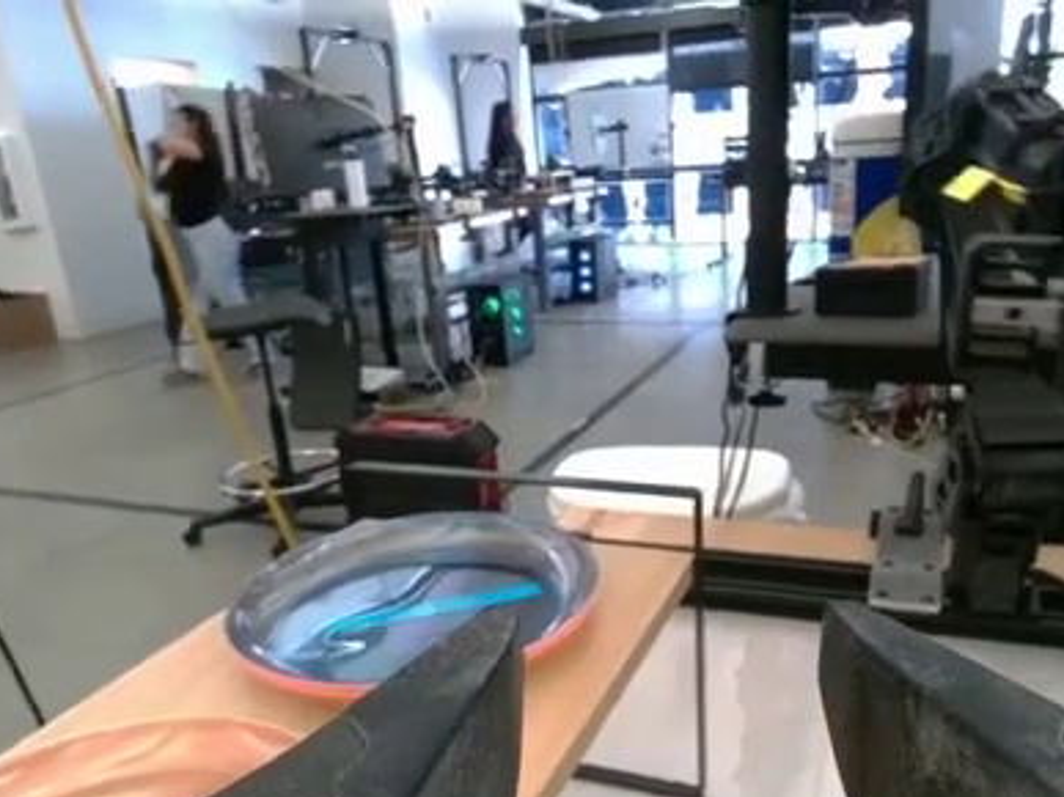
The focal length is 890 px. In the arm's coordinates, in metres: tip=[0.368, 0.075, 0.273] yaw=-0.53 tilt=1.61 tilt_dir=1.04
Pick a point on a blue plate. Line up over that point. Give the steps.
Blue plate: pixel (405, 595)
Spot straight below the gripper: below the image
Gap right in the image ≈ -0.103 m
Gap up in the image ≈ 0.269 m
Image right, in the arm's axes = (cos(yaw), sin(yaw)) = (cos(-0.53), sin(-0.53)) = (0.863, -0.506)
Image up, in the arm's axes = (-sin(yaw), cos(yaw)) = (0.506, 0.863)
Move = gap right × image right + gap up × image up = -0.103 × (0.863, -0.506) + 0.269 × (0.506, 0.863) = (0.047, 0.284) m
Goal = tip + move = (0.368, 0.075) + (0.047, 0.284) = (0.415, 0.359) m
Length of the move = √(0.047² + 0.284²) = 0.288 m
Lined up already (within 0.02 m)? 0.288 ≥ 0.02, so no
